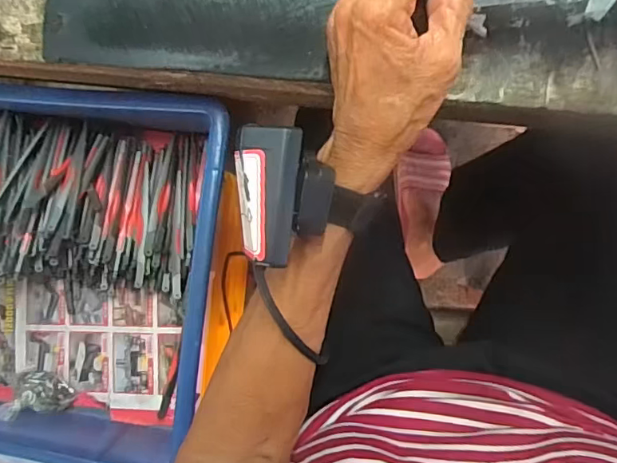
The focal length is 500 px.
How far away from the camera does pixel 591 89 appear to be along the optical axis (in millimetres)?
313

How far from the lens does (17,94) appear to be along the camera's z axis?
36.0 centimetres

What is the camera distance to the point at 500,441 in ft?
1.011

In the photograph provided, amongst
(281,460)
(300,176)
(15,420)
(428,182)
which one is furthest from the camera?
(428,182)

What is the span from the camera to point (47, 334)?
1.355 feet

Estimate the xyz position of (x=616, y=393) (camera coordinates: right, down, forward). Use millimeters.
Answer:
(235, 126, 420)

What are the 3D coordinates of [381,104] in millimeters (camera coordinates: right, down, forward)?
(34, -61, 250)

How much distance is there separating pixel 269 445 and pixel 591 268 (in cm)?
33.8

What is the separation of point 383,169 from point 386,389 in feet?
0.575

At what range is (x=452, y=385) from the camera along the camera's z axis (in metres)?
0.355

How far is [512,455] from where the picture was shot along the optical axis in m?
0.298

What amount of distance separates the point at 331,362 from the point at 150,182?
0.664ft

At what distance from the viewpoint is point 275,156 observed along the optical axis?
246mm

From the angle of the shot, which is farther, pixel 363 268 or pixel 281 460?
pixel 363 268

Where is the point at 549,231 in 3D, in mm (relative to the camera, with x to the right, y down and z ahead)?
(219, 1, 497)

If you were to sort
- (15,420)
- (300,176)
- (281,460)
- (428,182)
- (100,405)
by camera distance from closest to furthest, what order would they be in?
(300,176)
(281,460)
(15,420)
(100,405)
(428,182)

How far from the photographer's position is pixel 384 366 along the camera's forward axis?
1.294 feet

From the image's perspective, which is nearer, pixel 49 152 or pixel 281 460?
pixel 281 460

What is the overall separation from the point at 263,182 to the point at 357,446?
17.6cm

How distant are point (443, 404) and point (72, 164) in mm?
326

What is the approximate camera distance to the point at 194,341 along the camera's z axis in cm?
34.8

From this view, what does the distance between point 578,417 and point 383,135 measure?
236 mm

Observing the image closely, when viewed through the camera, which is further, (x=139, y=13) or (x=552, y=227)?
(x=552, y=227)
